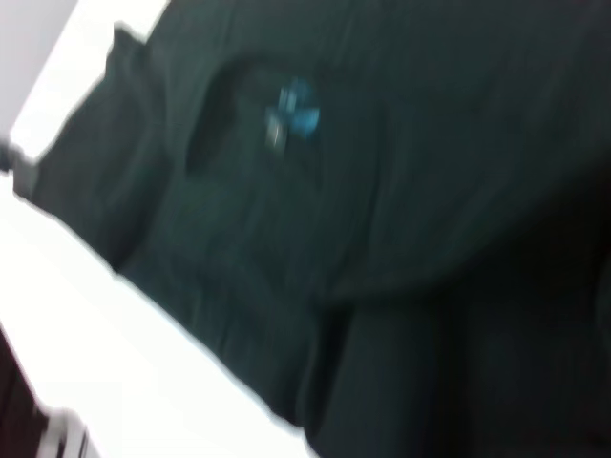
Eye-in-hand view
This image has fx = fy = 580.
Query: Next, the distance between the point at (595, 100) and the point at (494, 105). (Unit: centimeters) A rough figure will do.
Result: 4
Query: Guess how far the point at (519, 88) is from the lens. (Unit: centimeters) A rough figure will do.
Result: 25
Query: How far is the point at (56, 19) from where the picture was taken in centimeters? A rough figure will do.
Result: 85
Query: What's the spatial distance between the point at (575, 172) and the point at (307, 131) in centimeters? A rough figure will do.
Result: 16
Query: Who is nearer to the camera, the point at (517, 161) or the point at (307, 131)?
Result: point at (517, 161)
